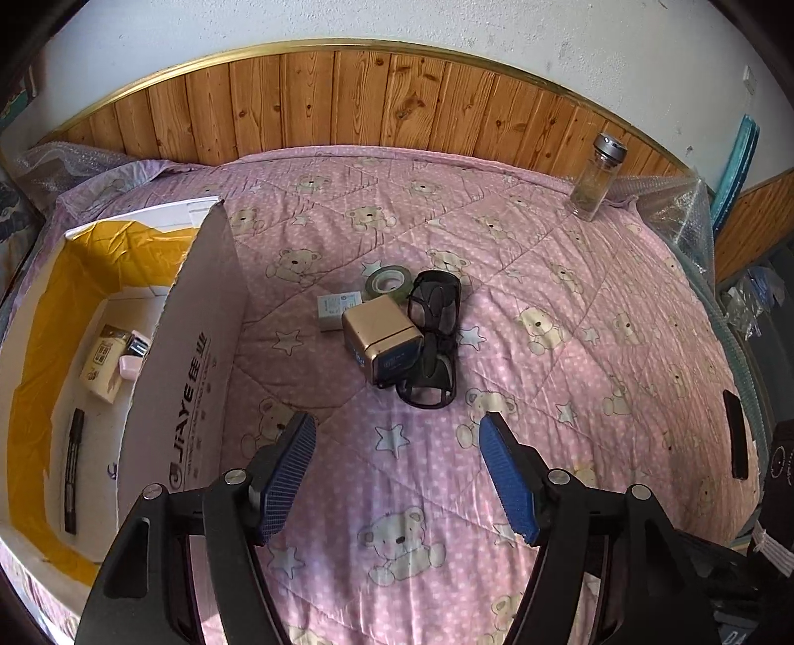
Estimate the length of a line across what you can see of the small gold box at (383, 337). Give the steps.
Actual span ≈ 6.4 cm
Edge pixels: (362, 303), (403, 371)
Apparent span = √((403 - 362)² + (371 - 303)²) = 79 px
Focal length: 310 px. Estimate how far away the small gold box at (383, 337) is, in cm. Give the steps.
Depth = focal length × actual span / apparent span = 310 × 6.4 / 79 = 25.1 cm
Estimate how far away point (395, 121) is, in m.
0.451
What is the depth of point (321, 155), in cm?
47.8
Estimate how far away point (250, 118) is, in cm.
39.8
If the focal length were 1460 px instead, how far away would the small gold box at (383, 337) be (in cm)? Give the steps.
Depth = focal length × actual span / apparent span = 1460 × 6.4 / 79 = 118.3 cm
